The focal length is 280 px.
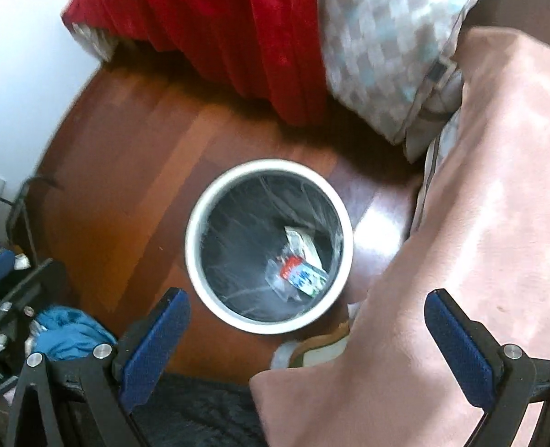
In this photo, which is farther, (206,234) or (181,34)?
(181,34)

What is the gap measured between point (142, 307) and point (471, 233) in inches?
33.93

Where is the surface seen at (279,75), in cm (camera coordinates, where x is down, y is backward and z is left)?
(-28.1, -48.5, -0.3)

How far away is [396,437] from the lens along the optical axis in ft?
0.41

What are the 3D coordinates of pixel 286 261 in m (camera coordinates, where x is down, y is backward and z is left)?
(0.078, -0.569, -0.024)

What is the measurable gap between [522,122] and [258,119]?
0.73 metres

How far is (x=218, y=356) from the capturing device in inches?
26.03

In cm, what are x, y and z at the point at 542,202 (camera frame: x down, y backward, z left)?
(-1.3, -14.1, -20.1)

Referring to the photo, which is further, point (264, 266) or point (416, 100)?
point (264, 266)

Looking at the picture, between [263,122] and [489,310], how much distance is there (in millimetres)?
772

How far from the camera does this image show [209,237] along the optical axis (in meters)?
0.45

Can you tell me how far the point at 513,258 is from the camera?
0.457 feet

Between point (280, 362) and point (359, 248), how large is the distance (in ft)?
1.02

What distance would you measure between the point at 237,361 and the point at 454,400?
608mm

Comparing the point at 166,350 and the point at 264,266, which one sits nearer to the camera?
the point at 166,350

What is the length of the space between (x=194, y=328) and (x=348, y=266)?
0.54m

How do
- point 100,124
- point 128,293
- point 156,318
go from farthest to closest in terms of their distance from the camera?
point 100,124 > point 128,293 > point 156,318

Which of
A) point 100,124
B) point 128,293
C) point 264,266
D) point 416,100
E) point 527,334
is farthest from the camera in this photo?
point 100,124

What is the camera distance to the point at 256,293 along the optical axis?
520 mm

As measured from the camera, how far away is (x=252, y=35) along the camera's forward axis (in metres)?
0.45

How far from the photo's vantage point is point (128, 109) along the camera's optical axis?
1006mm

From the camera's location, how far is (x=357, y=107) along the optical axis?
1.491 feet

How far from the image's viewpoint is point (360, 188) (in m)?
0.66
